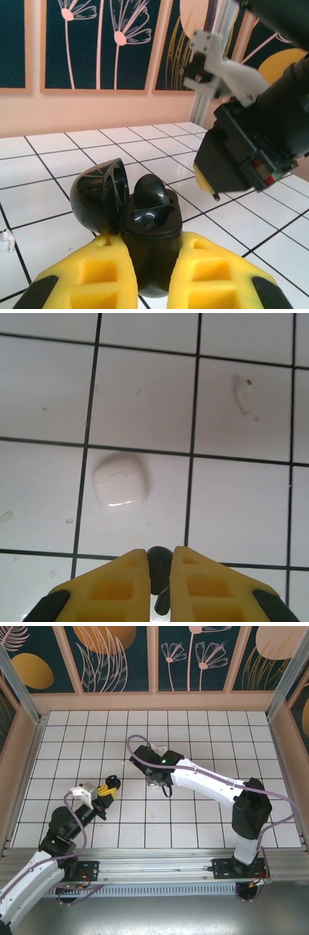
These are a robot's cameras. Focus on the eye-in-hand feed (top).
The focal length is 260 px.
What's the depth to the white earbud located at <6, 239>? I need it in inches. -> approx. 12.6 in
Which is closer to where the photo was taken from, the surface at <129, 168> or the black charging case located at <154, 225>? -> the black charging case located at <154, 225>
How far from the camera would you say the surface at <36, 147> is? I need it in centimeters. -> approx. 55.6 cm
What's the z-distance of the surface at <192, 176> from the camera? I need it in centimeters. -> approx. 58.9 cm
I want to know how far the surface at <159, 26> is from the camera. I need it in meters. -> approx. 0.723 m
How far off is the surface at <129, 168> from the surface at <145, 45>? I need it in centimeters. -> approx. 37.6 cm
